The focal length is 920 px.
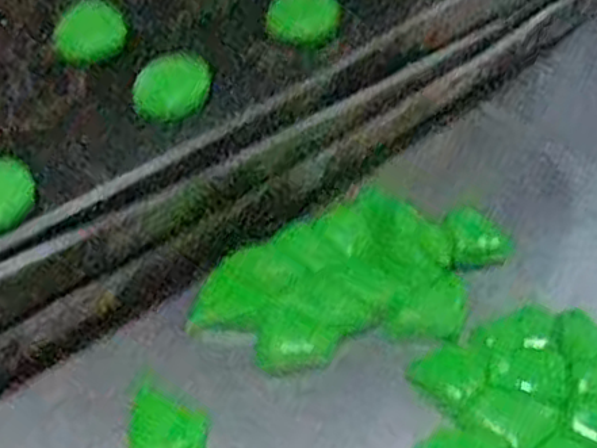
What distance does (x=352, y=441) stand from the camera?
581 mm

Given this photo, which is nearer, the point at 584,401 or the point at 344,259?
the point at 584,401

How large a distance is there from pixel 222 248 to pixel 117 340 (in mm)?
94

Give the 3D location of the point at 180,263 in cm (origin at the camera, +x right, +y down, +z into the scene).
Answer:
(-8.0, 2.7, 63.0)

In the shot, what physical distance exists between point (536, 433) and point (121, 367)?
0.27m

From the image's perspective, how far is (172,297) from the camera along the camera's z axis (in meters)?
0.63

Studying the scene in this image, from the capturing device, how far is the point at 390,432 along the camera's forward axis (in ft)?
1.90

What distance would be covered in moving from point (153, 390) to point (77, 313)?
0.242ft

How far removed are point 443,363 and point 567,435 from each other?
0.09 meters

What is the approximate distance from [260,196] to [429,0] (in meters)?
0.21

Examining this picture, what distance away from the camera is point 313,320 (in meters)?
0.62

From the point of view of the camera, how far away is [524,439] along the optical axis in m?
0.56

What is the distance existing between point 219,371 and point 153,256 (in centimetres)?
9.0

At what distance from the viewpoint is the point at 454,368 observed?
23.50 inches

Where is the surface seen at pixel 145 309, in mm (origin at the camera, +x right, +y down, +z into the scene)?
(-103, 58, 626)

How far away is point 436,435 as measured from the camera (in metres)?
0.57

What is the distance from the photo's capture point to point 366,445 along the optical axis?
0.58 m

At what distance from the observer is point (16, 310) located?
60.6cm

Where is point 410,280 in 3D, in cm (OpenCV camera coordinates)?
(7.8, 3.9, 62.8)
